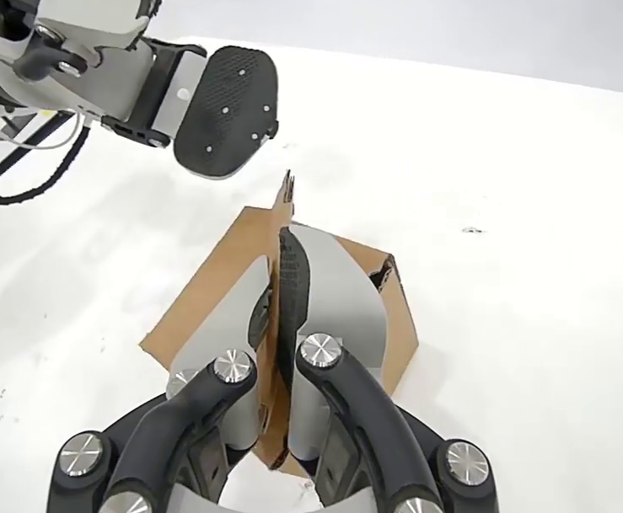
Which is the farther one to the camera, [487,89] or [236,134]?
[487,89]

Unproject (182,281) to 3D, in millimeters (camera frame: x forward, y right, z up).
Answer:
(299, -101, -21)

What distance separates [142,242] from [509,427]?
29.8 cm

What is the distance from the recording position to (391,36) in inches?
66.87

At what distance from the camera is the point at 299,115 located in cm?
37.3

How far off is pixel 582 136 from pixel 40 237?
47.9 cm

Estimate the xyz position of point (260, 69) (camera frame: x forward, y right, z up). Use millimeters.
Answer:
(178, -25, 83)

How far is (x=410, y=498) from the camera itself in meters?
0.063

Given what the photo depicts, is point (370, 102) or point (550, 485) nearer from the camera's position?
point (550, 485)

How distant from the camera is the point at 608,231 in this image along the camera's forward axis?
0.221 meters

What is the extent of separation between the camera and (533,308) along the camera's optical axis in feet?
0.691

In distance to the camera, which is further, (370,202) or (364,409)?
(370,202)

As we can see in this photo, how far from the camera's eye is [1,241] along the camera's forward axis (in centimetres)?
41.7

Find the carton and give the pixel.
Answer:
[206,296]

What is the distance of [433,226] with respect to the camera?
0.259m

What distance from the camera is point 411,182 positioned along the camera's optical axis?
0.285 meters

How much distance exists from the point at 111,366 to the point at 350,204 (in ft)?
0.659

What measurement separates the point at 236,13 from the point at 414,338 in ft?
8.895
